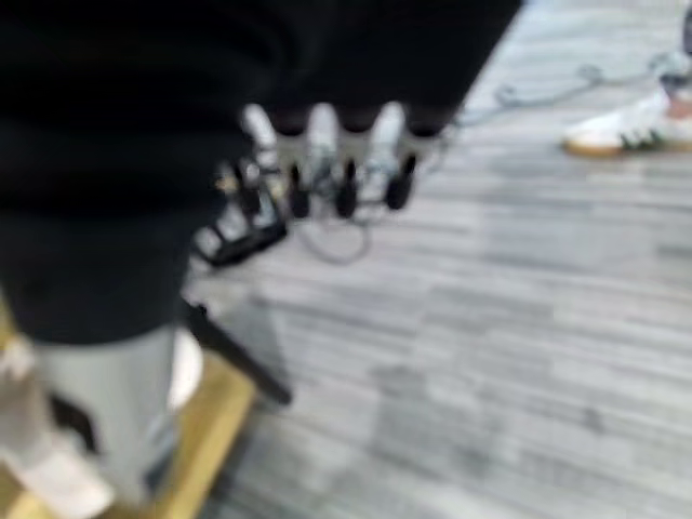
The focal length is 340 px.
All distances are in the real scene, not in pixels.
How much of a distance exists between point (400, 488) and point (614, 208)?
757 mm

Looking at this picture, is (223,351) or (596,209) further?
(596,209)

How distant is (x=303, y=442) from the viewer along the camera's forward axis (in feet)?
1.983

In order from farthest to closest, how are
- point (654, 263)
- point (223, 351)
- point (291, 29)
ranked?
1. point (654, 263)
2. point (223, 351)
3. point (291, 29)

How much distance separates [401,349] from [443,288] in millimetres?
172

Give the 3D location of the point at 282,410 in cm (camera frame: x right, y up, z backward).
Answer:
(-9.0, -25.6, -64.9)

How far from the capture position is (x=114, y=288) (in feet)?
0.269

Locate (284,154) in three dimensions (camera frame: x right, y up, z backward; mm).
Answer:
(-20, 53, -149)

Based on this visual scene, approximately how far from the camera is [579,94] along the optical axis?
1.083 metres

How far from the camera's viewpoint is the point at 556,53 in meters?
1.280

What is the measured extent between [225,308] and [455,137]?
2.860 feet

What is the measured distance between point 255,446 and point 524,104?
1258mm

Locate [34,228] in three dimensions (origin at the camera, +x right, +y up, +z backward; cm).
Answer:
(-5.8, 0.9, -6.7)

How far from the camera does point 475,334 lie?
66.0cm

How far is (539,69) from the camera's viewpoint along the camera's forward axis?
48.51 inches

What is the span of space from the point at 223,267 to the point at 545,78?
125.5 cm

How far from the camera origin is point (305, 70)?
7.8cm

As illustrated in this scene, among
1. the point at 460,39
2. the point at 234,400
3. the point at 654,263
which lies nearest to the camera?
the point at 460,39

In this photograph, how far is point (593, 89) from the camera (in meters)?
1.088

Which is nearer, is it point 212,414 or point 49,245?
point 49,245

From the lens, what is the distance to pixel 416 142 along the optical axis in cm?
13.3

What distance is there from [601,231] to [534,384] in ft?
1.314

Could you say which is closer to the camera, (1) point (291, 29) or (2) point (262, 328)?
(1) point (291, 29)
